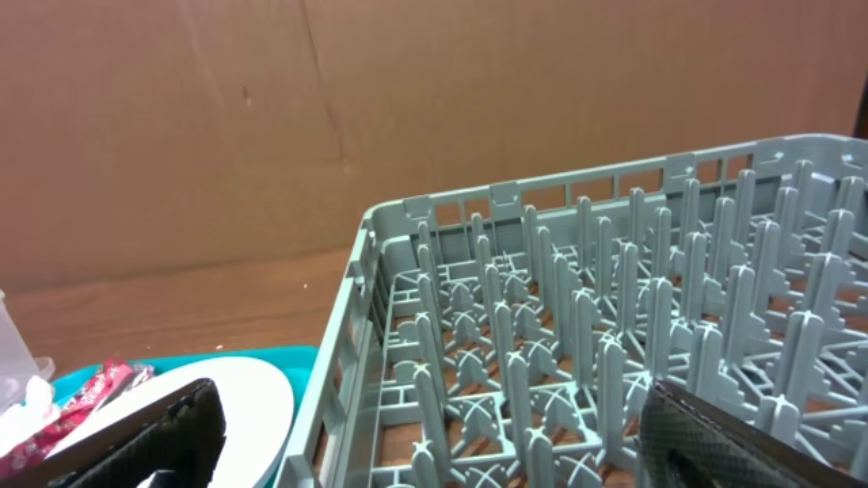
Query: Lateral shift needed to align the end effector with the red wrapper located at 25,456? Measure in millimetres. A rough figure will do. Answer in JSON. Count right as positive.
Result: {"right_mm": -305}
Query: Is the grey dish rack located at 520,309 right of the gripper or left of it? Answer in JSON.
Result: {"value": "right"}
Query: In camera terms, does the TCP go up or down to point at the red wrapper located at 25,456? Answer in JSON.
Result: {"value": "down"}
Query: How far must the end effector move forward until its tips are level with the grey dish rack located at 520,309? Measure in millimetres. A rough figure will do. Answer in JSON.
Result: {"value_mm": 251}
